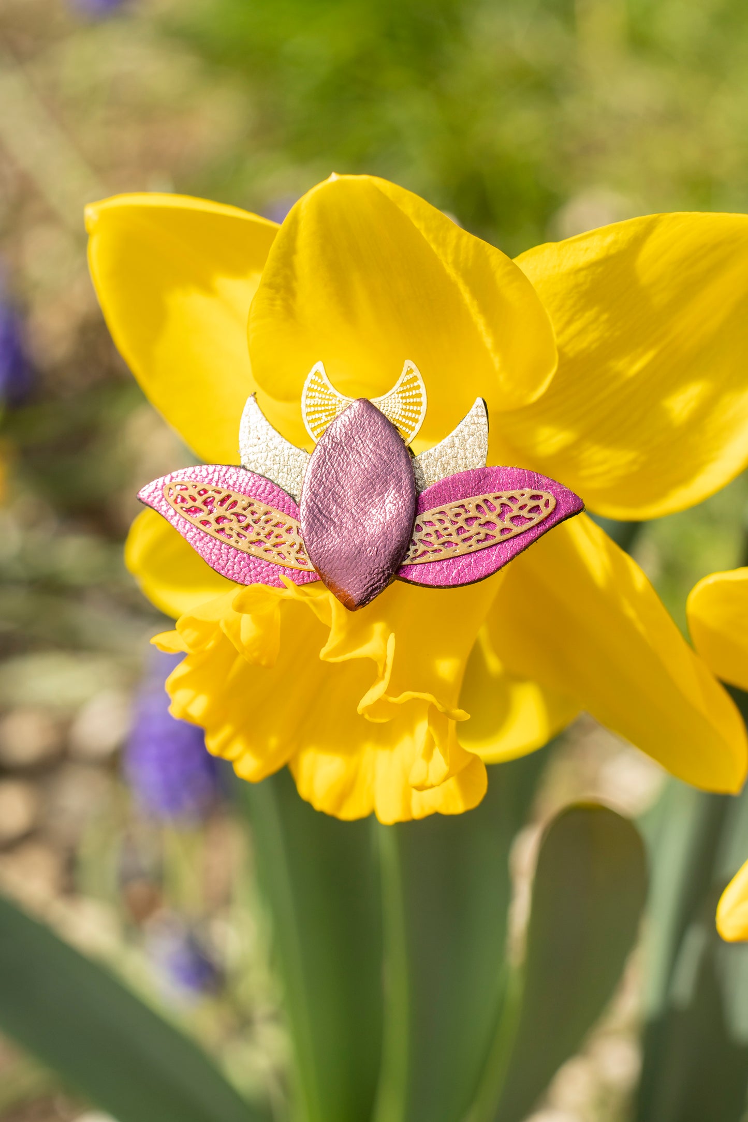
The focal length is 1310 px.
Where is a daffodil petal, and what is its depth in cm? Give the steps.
Location: (393, 308)
Edge pixels: (263, 276), (554, 350)
Span in pixels = sqrt((554 - 263)^2 + (350 - 276)^2) = 300 px
Physical span: about 3.5 cm
Distance = focal length * physical span / span in pixels = 1310 * 3.5 / 300 = 15.3 cm
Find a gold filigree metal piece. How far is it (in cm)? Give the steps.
Location: (475, 523)
Edge pixels: (410, 544), (554, 498)
Span in pixels = sqrt((554 - 410)^2 + (544 - 498)^2) = 151 px
Physical span: about 1.7 cm
Distance = focal length * physical span / span in pixels = 1310 * 1.7 / 151 = 14.7 cm
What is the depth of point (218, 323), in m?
0.17
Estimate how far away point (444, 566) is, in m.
0.15
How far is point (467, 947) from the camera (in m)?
0.21
